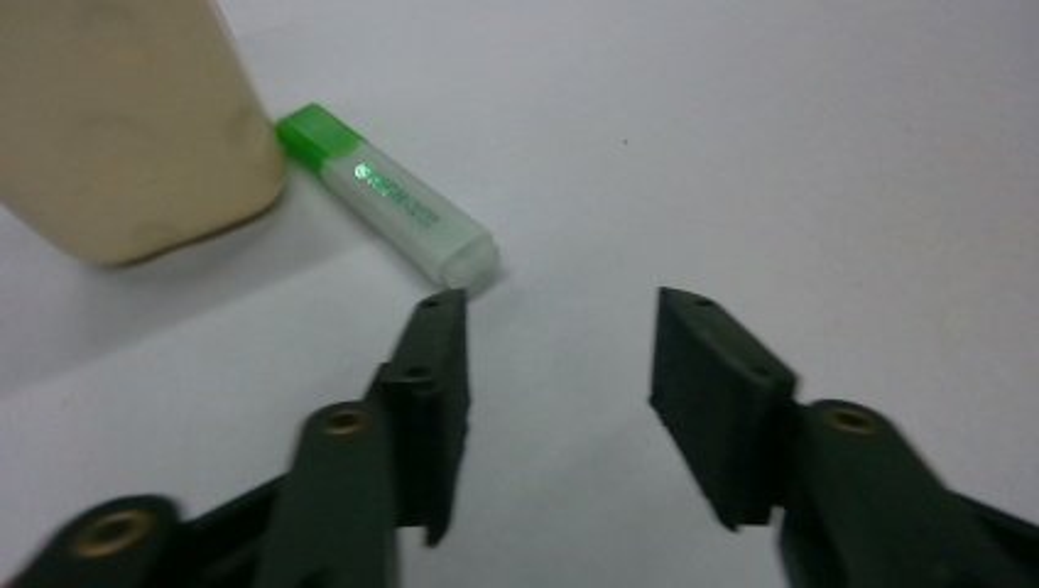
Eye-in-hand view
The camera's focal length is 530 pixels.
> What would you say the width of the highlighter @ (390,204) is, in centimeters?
Looks like 2.4 centimeters.
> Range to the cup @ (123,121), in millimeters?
Looks like 155 millimeters.
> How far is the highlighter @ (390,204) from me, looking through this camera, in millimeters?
191 millimeters, roughly.
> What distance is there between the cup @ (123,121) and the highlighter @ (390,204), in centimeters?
8.1 centimeters
